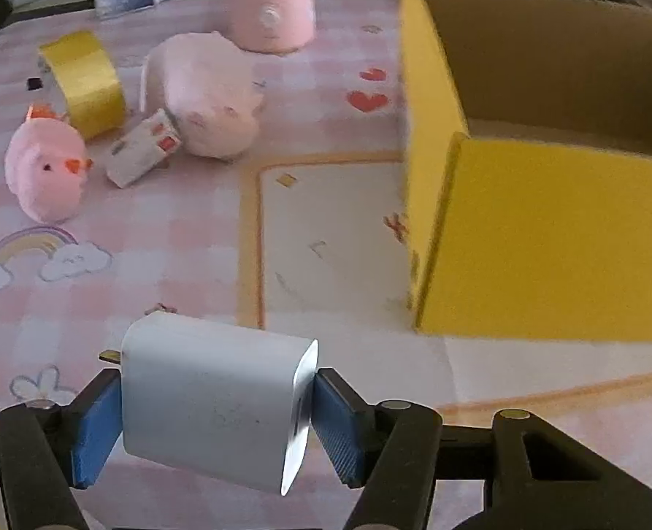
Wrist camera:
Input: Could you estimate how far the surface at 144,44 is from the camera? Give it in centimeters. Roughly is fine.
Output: It's 51 centimeters away.
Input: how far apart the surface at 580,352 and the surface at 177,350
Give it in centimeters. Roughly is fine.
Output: Looks like 23 centimeters.
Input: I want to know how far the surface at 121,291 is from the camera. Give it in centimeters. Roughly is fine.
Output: That's 29 centimeters.
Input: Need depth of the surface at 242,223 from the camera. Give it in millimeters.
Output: I'd say 325 millimeters.
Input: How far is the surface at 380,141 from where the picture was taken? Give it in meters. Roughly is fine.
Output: Its depth is about 0.39 meters.
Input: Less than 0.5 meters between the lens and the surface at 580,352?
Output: yes
